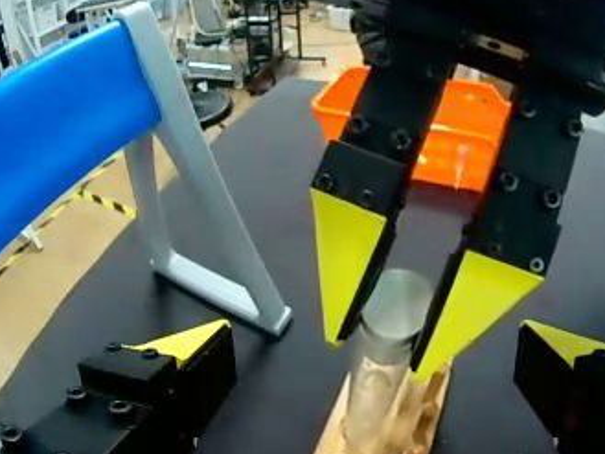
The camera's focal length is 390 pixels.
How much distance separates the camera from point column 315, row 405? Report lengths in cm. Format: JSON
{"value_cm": 29.2}
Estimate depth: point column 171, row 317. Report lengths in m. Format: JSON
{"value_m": 0.366}
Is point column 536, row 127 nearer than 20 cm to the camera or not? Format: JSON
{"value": true}
